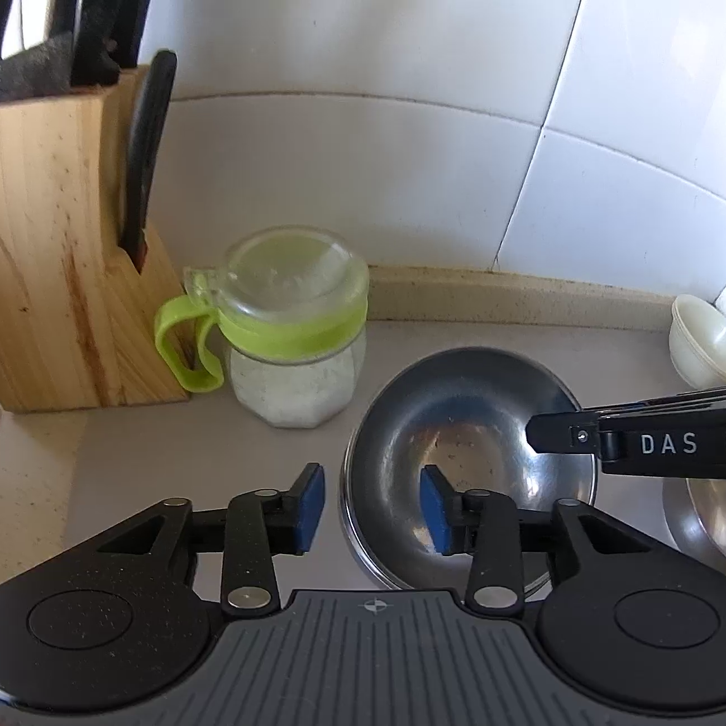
Tell me if the green lid located at <287, 291> would slide into a 4 cm opening without touching the sides.
A. Yes
B. No
-> B.
depth of the wooden knife block located at <55, 306>
A. 16.7 cm
B. 4.2 cm
C. 8.4 cm
D. 2.1 cm
-> A.
how far away is the steel bowl located at <458, 412> from the camera in this shot
A. 34.5 cm
B. 16.2 cm
-> B.
If I drew a straight line from the wooden knife block located at <55, 306> to the green lid located at <287, 291>, how long would it be?
A. 12.7 cm
B. 22.2 cm
C. 7.2 cm
-> A.
